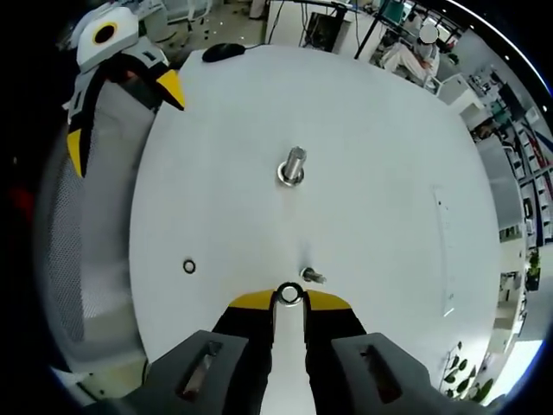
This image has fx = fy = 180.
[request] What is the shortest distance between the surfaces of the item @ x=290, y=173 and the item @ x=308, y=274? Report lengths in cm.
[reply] 10.3
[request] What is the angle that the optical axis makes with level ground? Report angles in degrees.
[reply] 74
